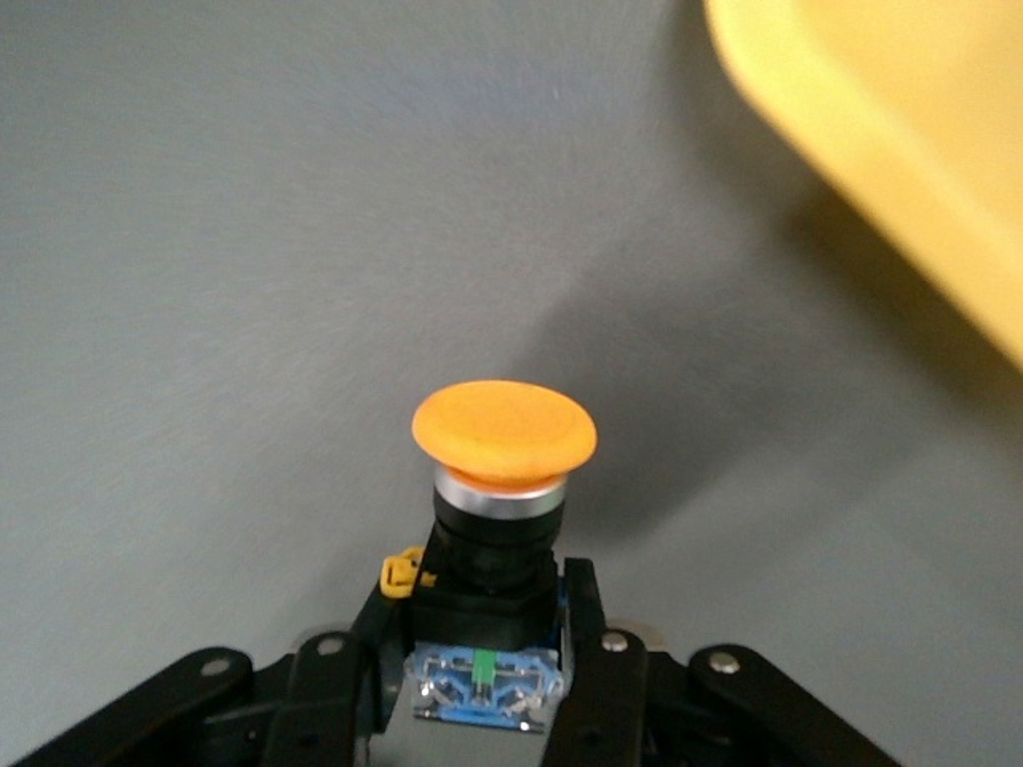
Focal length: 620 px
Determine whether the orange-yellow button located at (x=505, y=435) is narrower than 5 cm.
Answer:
Yes.
